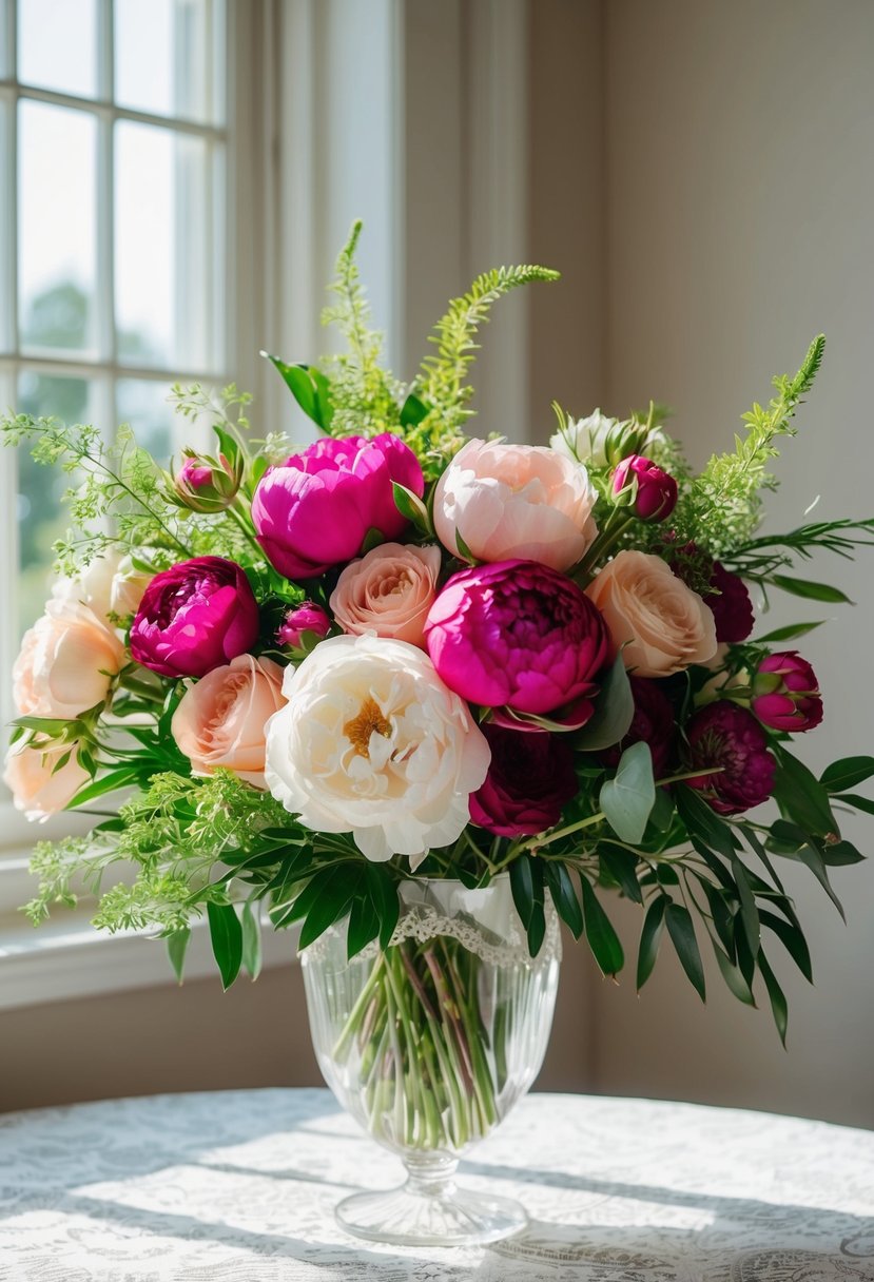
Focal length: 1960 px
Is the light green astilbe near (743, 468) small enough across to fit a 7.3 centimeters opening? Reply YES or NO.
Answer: YES.
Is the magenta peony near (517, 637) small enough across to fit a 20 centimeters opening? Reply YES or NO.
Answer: YES.
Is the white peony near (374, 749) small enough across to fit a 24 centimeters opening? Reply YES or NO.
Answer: YES.
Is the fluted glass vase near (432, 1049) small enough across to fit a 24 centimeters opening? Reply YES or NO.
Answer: YES.
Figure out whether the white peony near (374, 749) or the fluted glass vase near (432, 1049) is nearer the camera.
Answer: The white peony.
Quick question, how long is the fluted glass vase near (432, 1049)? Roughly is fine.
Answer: 23 centimeters.
